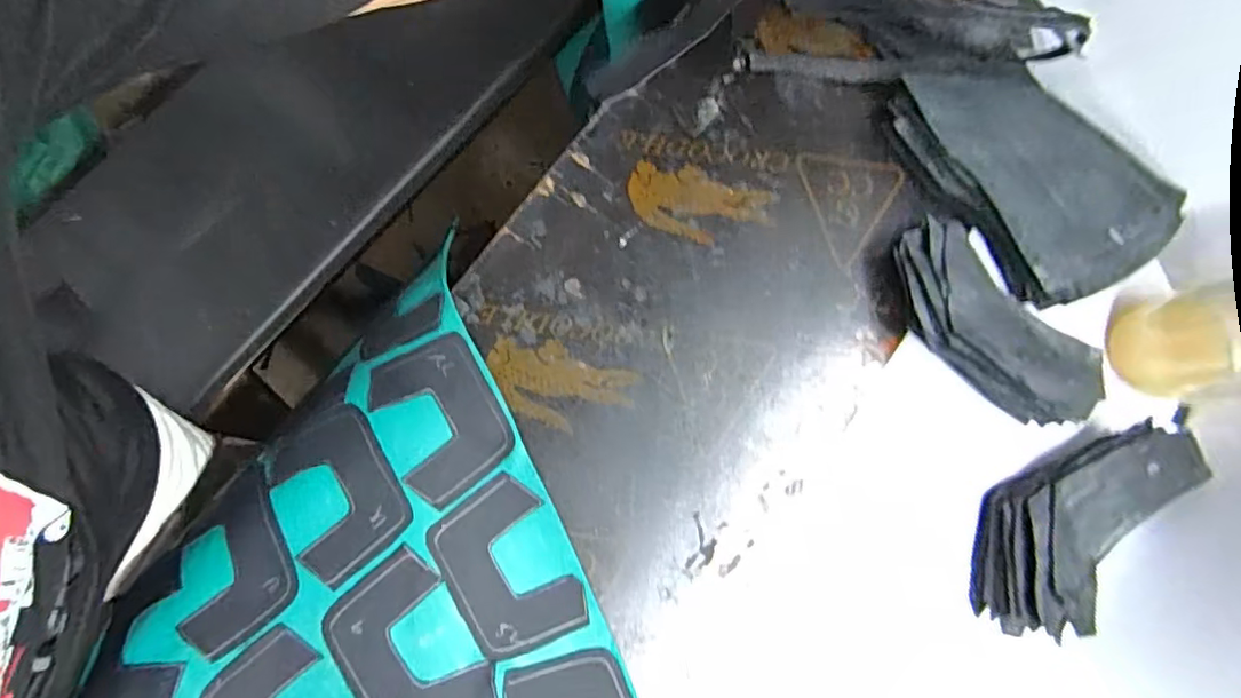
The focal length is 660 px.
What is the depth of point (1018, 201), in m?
0.43
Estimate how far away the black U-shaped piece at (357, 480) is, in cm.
44.9
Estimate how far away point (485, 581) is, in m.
0.42
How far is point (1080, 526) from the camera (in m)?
0.39
